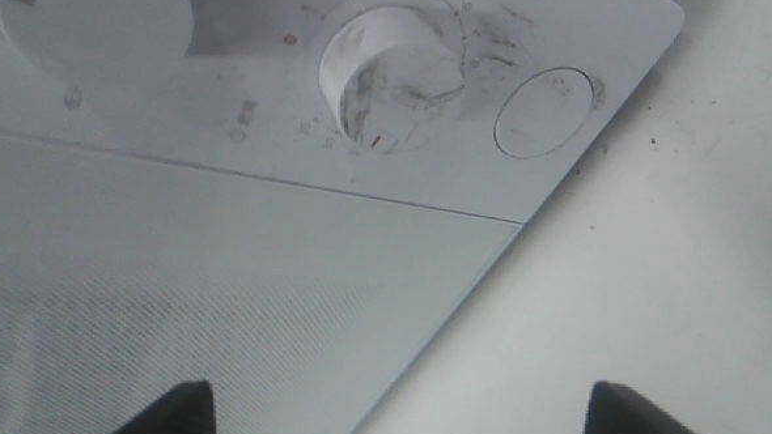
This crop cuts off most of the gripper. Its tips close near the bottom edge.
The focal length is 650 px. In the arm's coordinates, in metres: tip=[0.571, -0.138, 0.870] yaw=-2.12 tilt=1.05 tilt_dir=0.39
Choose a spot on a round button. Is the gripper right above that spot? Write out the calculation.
Round button: pixel (544, 110)
Spot straight below the gripper: (753, 411)
Error right in the picture ~ -0.034 m
Error up in the picture ~ 0.096 m
Picture right, in the arm's axes = (cos(yaw), sin(yaw)) = (cos(-2.12), sin(-2.12)) = (-0.522, -0.853)
Picture up, in the arm's axes = (-sin(yaw), cos(yaw)) = (0.853, -0.522)
Move = error right * picture right + error up * picture up = -0.034 * (-0.522, -0.853) + 0.096 * (0.853, -0.522) = (0.100, -0.021) m
New position = tip + move = (0.571, -0.138) + (0.100, -0.021) = (0.671, -0.159) m
Distance to move = sqrt(0.100**2 + (-0.021)**2) = 0.102 m
Lined up (within 0.02 m)? 0.102 >= 0.02, so no
